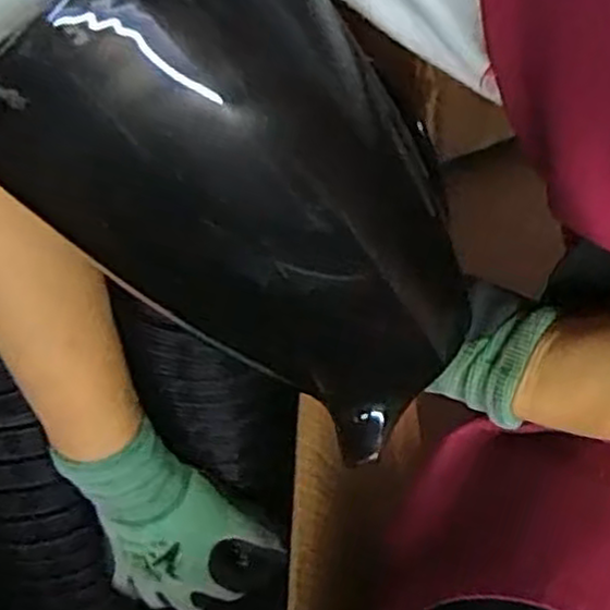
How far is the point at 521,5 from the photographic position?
0.23 meters

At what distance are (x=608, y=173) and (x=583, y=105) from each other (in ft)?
0.08

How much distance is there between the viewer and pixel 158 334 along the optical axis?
0.47 metres

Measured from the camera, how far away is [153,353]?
0.48 m

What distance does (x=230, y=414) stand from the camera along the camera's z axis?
1.669 feet

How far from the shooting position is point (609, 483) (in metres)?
0.32

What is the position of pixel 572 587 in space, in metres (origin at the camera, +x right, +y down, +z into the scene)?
(0.105, 0.111, 0.280)

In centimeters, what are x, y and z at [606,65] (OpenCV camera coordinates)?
(8.3, -6.5, 21.7)

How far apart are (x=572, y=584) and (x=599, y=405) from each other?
75mm

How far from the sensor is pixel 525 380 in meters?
0.33

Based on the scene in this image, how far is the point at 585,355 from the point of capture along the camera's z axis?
31.9cm

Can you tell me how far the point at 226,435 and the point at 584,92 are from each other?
1.145ft

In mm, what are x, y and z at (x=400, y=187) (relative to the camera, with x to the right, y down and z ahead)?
(39, -44, 314)

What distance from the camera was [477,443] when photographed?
1.276 feet

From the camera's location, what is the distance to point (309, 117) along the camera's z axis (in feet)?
0.96

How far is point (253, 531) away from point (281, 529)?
2.0 cm
